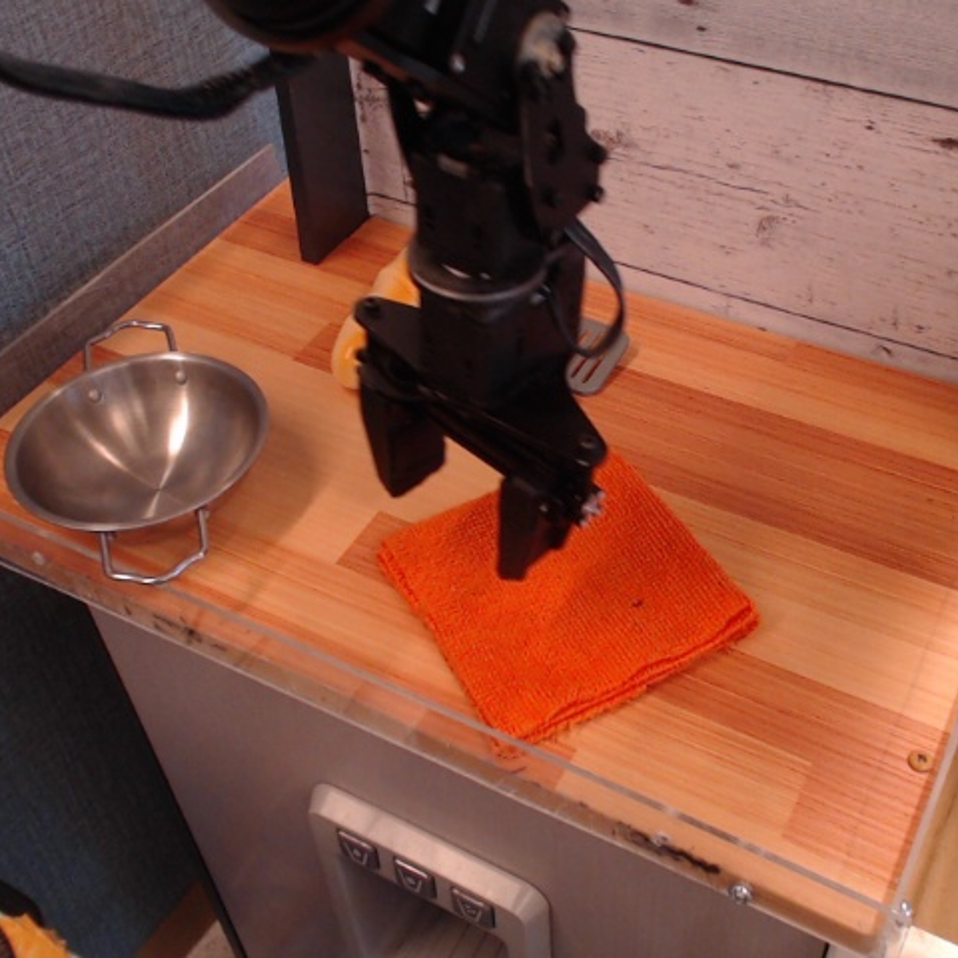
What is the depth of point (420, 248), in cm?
33.9
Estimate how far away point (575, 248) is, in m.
0.355
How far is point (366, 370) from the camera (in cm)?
39.5
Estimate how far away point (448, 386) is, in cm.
36.8
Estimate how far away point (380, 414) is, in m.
0.399
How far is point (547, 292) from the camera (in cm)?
35.6
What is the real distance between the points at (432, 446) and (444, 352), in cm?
7.5
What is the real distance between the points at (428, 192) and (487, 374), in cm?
5.7
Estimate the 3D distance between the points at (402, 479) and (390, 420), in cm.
3.1
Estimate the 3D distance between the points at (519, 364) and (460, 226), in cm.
5.4
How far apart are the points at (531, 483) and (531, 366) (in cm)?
3.7
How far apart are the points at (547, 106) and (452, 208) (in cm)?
4.0
